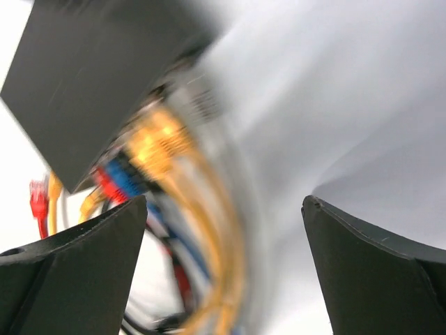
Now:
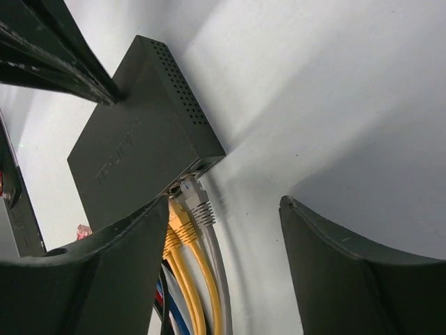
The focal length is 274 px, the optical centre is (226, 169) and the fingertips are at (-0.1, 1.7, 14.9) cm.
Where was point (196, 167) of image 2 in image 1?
[186, 52]
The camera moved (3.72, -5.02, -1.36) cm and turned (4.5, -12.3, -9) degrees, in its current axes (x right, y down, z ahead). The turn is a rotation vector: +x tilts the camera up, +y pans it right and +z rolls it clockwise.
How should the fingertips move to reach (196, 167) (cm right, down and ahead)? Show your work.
In image 1: (186, 52)
Lens distortion: small
With the camera's turn undone = (186, 52) rotated by (-4.5, 12.3, 9) degrees = (262, 77)
Parallax in y = 77 - 167 = -90 px
Pixels from centre = 77 - 169 = -92 px
Depth = (focal length * move down - pixels from centre * move ahead) / parallax = (274 * (-5.02) - (-92) * (-1.36)) / (-90) = (-1375.48 - 125.12) / (-90) = -1500.6 / (-90) = 16.7 cm
Right of the camera = (x - centre x) * depth / focal length = (196 - 226) * 16.7 / 274 = -1.8 cm
Down from the camera = (y - centre y) * depth / focal length = (167 - 169) * 16.7 / 274 = -0.1 cm
Offset = (right, down, depth) - fingertips = (-1.8, -0.1, 16.7) - (-0.1, 1.7, 14.9) = (-1.7, -1.8, 1.8) cm
Between the fingers? no
